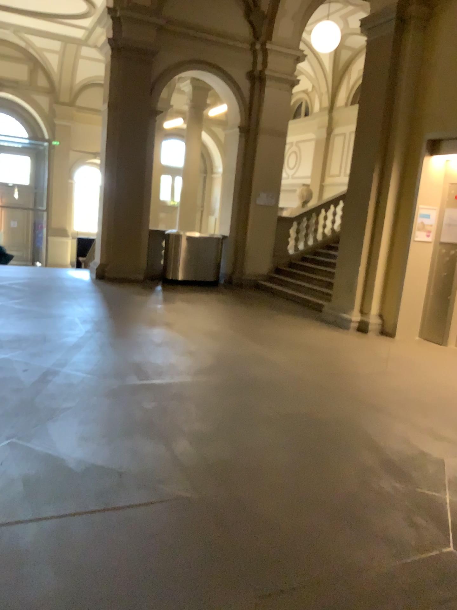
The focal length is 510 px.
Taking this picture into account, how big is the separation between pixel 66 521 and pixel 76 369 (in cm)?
215

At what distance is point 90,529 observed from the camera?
7.38 feet

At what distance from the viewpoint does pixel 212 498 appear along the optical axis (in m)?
2.59

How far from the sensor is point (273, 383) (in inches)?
176

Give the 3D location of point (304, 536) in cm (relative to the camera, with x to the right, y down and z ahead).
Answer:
(35, 107, 235)

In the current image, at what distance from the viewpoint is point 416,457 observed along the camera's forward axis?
328 centimetres

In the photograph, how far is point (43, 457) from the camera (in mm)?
2820

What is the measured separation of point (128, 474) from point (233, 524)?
67 centimetres

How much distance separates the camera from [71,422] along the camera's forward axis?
331cm

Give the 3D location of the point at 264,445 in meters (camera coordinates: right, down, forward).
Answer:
(0.22, 0.90, 3.24)

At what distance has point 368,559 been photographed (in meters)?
2.24

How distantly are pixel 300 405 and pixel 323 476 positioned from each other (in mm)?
1109

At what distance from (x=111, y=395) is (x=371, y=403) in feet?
6.89

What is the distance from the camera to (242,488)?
270cm

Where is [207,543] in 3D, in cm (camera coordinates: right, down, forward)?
(-10, 105, 223)

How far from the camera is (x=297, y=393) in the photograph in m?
4.28
